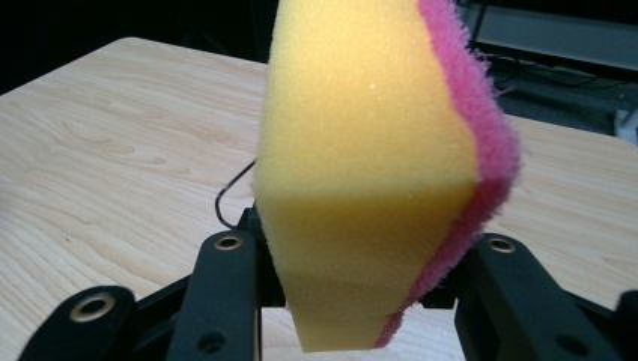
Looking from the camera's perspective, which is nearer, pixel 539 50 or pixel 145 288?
pixel 145 288

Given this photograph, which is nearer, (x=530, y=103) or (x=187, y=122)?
(x=187, y=122)

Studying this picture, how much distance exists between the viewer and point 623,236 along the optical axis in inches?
10.55

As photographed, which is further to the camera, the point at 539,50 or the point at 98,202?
the point at 539,50

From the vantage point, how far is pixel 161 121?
0.416m

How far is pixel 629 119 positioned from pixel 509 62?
66.9cm

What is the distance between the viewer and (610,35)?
4.014 ft

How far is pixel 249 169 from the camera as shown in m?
0.346

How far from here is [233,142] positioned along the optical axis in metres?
0.379

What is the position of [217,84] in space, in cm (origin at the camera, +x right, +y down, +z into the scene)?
(-14.5, -14.0, 47.4)

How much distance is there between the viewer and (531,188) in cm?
30.8

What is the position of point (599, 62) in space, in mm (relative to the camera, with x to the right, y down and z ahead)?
(1116, -472, 1284)

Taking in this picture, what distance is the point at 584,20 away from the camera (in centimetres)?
123.6

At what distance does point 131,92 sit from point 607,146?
59.9cm

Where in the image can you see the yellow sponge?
[369,173]

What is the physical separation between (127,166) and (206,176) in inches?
3.83

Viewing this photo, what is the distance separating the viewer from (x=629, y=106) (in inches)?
56.81

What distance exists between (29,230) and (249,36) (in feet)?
5.045
